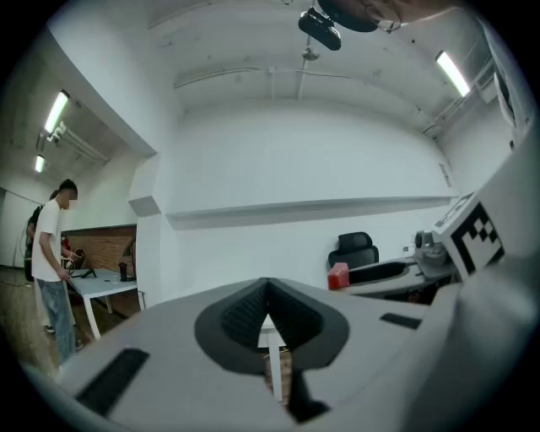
Question: What's the range from the camera to pixel x=353, y=209 (meters)? Reply in plain English.
Answer: The image puts pixel x=353, y=209 at a depth of 1.25 m.

Question: Please report the distance between the lens and pixel x=245, y=129. Report lengths in meters. Reply in plain English.
Answer: The image puts pixel x=245, y=129 at a depth of 1.29 m.

Question: What's the camera depth reading for pixel x=362, y=147 (meters)? Reply in plain English.
Answer: The depth of pixel x=362, y=147 is 1.26 m.

Question: Depth reading at pixel x=260, y=150 (meters)? Reply in plain English.
Answer: Pixel x=260, y=150 has a depth from the camera of 1.21 m.

Question: I'm checking: pixel x=272, y=173 further than 0.7 m from the camera? Write 1 for yes and 0 for no.
Answer: 1

